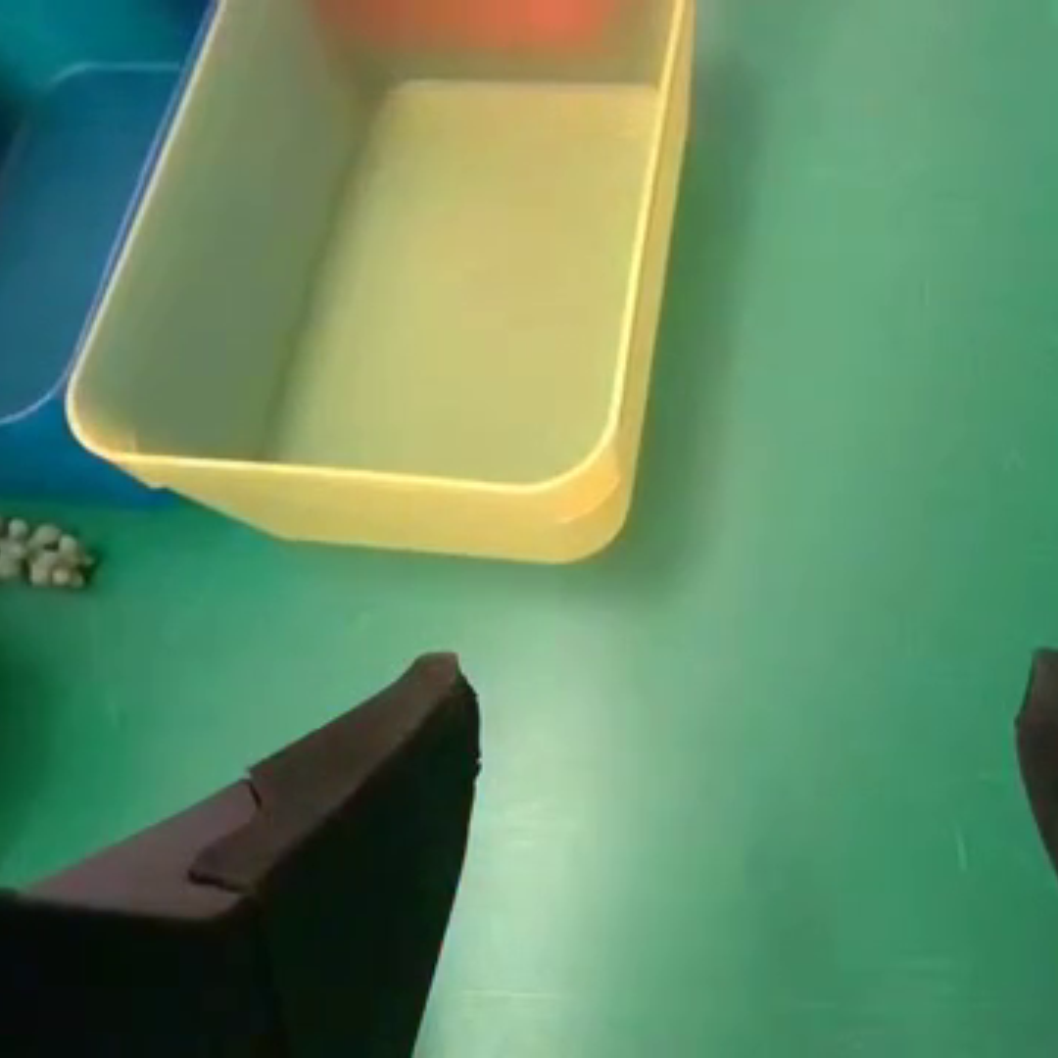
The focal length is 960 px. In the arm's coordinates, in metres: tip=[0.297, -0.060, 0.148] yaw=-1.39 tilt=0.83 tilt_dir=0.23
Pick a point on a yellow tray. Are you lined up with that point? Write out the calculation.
Yellow tray: at (365, 365)
Spot straight below the gripper: (736, 892)
Error right in the image ≈ -0.112 m
Error up in the image ≈ 0.159 m
Image right, in the arm's axes = (cos(yaw), sin(yaw)) = (cos(-1.39), sin(-1.39)) = (0.180, -0.984)
Image up, in the arm's axes = (-sin(yaw), cos(yaw)) = (0.984, 0.180)
Move = error right × image right + error up × image up = -0.112 × (0.180, -0.984) + 0.159 × (0.984, 0.180) = (0.136, 0.139) m
Target = tip + move = (0.297, -0.060) + (0.136, 0.139) = (0.433, 0.079) m
Distance to move = √(0.136² + 0.139²) = 0.194 m
Lined up (within 0.02 m)? 0.194 ≥ 0.02, so no
